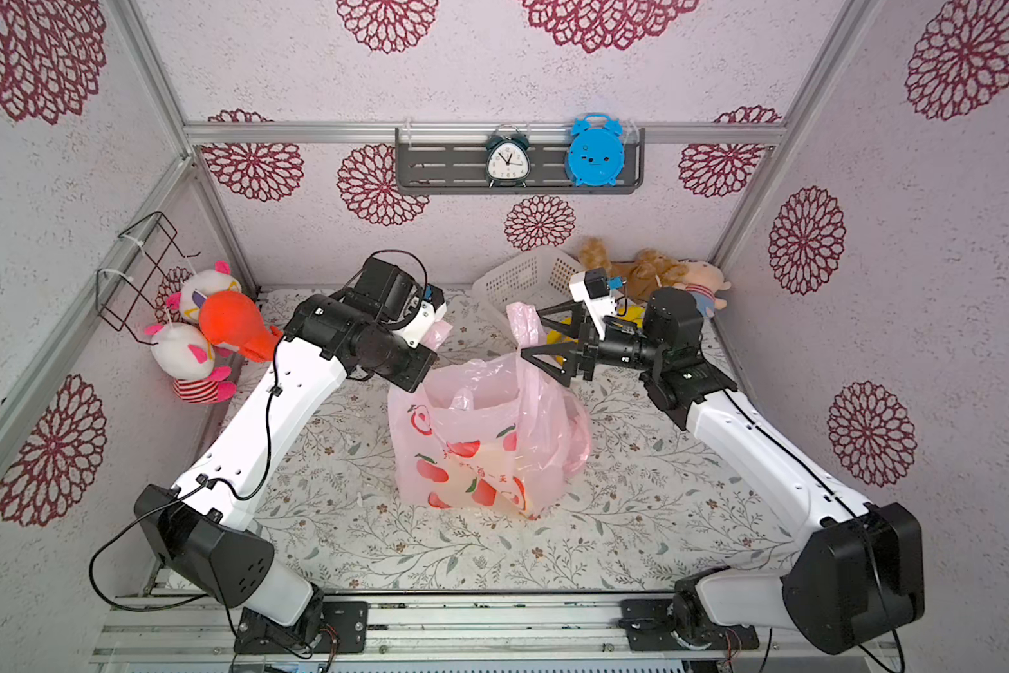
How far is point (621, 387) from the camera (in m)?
1.046
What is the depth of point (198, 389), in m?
0.918
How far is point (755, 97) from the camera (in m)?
0.916
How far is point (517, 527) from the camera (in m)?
0.860
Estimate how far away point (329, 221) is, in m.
1.127
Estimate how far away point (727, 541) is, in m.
0.842
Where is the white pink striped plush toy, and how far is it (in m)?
(180, 351), 0.841 m
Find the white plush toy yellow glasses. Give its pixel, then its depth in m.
(195, 291), 0.893 m
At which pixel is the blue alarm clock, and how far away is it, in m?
(596, 154), 0.911 m
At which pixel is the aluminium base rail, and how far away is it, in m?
(154, 634), 0.762 m
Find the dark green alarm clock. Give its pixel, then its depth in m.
(508, 158), 0.918 m
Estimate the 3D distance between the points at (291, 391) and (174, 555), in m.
0.189
